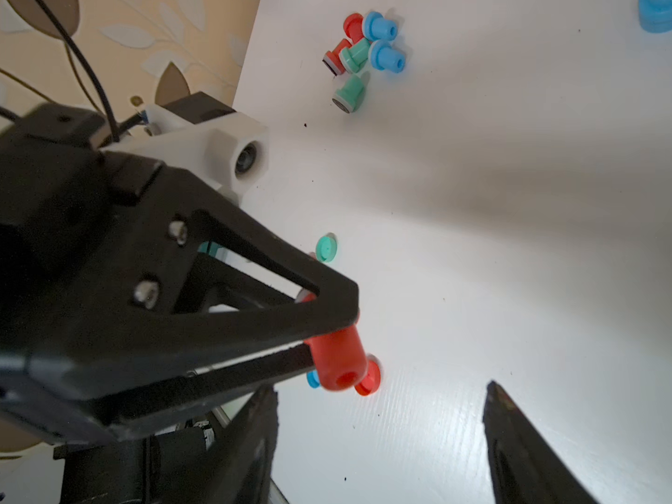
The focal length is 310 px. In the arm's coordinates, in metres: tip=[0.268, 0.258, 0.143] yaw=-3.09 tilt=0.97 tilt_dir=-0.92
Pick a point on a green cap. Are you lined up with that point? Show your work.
Green cap: at (325, 247)
Where the gripper would land if lowered straight down: (519, 368)
Offset right in the image ≈ -0.183 m
Offset up in the image ≈ 0.097 m
Image right, in the arm's axes = (cos(yaw), sin(yaw)) = (cos(-3.09), sin(-3.09)) = (-0.999, -0.052)
Image up, in the arm's axes = (-sin(yaw), cos(yaw)) = (0.052, -0.999)
Move = offset right · image right + offset up · image up = -0.183 · (-0.999, -0.052) + 0.097 · (0.052, -0.999) = (0.188, -0.087) m
New position = tip + move = (0.268, 0.258) + (0.188, -0.087) = (0.456, 0.171) m
Length of the move = √(0.188² + (-0.087)²) = 0.207 m
Lined up (within 0.02 m)? 0.207 ≥ 0.02, so no
